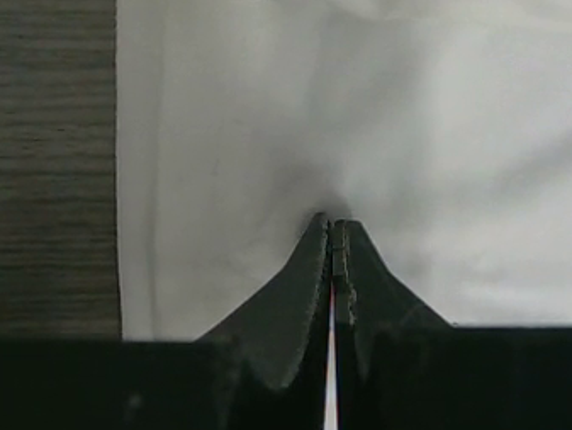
Find the depth of the white cloth near (486, 75). In centimetres, please. Answer in JSON.
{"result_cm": 13.5}
The surface at (401, 305) from the white cloth near (486, 75), distance, in centimetres? Answer in JSON.
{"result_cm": 6.4}
When you look at this picture and think about how far things are from the camera, which would you say is nearer, the surface at (447, 148) or the surface at (386, 286)? Answer in JSON.
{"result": "surface at (386, 286)"}
camera to the surface at (564, 157) distance pls
In centimetres, please. Answer in JSON.
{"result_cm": 14.1}
how far is the surface at (386, 286) from the surface at (447, 148) in real life
In centimetres, please. Answer in JSON.
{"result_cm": 5.0}
the surface at (379, 237) vs the surface at (401, 305), which is further away
Answer in JSON.
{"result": "surface at (379, 237)"}
Tell me how far it is between the surface at (377, 279) and the surface at (379, 237). In centimetres, please. Answer in JSON.
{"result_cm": 4.6}
